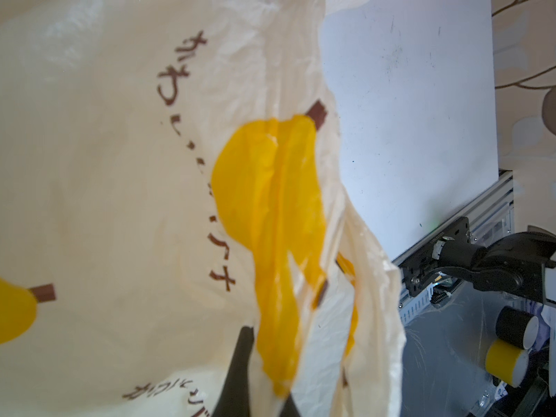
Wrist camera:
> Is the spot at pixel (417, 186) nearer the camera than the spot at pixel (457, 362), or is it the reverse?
the spot at pixel (417, 186)
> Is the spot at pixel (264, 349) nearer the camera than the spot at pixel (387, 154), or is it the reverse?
the spot at pixel (264, 349)
